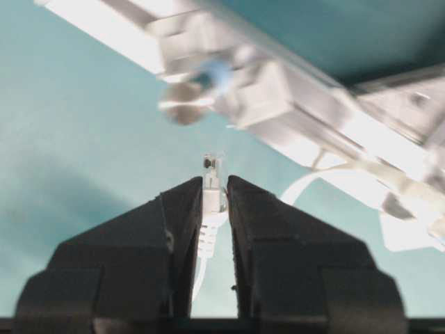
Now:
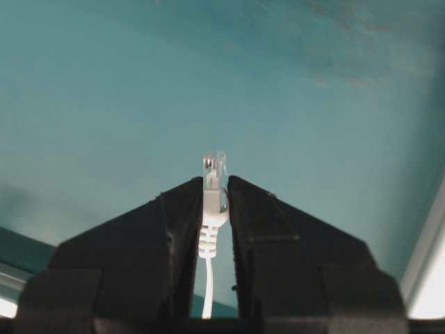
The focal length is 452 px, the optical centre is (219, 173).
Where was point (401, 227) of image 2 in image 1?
out of view
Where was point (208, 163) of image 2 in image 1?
moved
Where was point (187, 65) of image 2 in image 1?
out of view
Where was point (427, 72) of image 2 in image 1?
out of view
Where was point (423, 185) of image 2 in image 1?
out of view
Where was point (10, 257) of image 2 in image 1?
out of view
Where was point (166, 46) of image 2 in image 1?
out of view
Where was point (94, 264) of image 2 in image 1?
on the gripper
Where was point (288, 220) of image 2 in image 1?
on the gripper
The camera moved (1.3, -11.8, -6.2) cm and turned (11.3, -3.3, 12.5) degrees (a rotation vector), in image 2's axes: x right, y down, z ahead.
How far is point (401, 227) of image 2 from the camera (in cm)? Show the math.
Match in image 1: out of view, so can't triangulate
Estimated depth ≈ 22.9 cm
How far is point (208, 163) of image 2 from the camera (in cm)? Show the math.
Match in image 1: it moved, so can't triangulate
Estimated depth ≈ 16.3 cm
